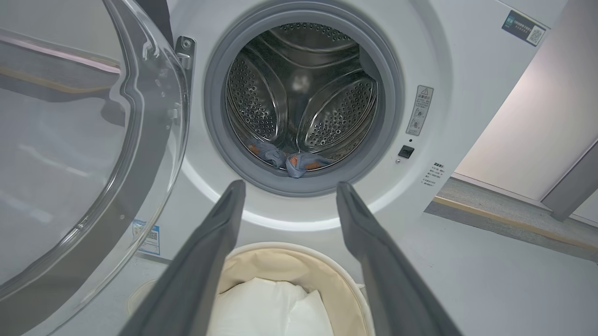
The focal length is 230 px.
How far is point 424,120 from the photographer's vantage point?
0.381 m

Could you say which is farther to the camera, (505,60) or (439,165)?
(439,165)

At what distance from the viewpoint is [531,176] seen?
4.527ft

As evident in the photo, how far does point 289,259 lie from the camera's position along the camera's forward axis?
0.506 meters

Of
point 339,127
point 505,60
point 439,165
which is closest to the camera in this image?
point 505,60

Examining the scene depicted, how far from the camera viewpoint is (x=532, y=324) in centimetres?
76.3

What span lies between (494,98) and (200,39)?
17.86 inches

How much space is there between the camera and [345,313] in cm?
45.7

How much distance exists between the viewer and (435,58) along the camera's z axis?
1.080 ft

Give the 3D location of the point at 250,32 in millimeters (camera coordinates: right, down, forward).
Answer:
(-69, -186, 325)

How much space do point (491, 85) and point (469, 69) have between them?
1.84 inches

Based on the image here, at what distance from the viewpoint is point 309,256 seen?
0.505 meters

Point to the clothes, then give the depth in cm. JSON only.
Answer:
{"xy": [292, 161], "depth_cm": 51.1}

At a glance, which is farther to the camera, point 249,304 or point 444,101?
point 249,304

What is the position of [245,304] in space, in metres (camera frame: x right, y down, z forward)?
(-0.109, 0.294, 0.466)

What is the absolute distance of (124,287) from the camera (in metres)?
0.522

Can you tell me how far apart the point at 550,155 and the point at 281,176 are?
1736 millimetres

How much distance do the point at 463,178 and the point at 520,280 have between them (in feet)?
2.087
